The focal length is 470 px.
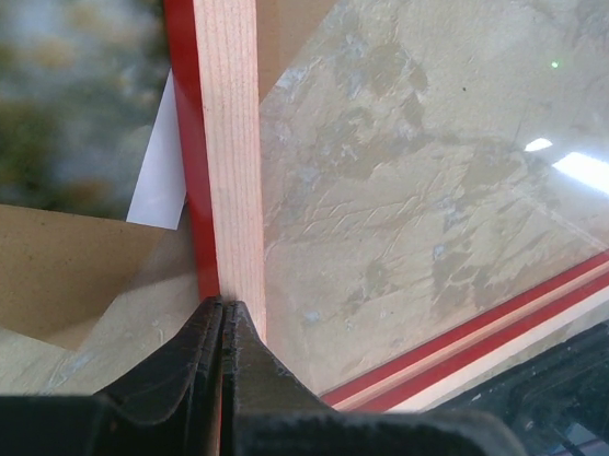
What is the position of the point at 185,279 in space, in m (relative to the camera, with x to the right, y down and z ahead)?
(-0.042, 0.018, 0.160)

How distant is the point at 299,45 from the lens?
14.9cm

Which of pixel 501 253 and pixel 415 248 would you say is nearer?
pixel 415 248

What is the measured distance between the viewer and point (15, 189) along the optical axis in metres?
0.114

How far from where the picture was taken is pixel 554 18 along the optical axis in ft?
0.709

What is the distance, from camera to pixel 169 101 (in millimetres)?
128

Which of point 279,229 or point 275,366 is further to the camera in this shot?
point 279,229

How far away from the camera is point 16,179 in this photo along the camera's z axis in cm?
11.3

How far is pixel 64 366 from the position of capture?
0.482 ft

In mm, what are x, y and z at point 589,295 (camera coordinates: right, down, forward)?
(201, 48, 356)

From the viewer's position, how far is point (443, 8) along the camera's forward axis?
0.582ft

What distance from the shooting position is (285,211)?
0.174m

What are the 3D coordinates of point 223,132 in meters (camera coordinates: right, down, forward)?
(-0.023, -0.026, 0.129)

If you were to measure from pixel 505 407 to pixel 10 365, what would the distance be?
353 millimetres

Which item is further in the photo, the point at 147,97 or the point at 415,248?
the point at 415,248

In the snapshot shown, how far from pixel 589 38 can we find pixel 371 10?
0.450ft

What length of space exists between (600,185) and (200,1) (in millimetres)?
285

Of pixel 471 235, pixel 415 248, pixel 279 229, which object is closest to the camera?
pixel 279 229

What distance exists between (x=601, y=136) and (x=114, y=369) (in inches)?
11.15

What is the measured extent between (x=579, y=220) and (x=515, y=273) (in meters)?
0.059

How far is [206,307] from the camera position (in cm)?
13.0

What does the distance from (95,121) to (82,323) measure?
0.217 ft

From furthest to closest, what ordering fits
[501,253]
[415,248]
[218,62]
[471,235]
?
[501,253] → [471,235] → [415,248] → [218,62]
